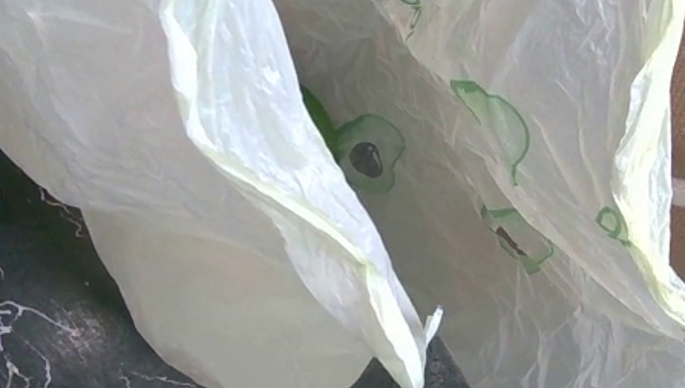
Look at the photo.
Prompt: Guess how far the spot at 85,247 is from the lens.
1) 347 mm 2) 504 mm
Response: 1

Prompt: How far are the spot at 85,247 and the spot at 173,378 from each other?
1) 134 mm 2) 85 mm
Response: 2

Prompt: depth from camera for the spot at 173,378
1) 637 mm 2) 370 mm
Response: 2

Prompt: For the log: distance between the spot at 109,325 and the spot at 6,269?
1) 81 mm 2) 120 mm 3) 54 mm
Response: 3

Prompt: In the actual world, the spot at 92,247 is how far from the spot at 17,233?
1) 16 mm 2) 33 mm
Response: 2

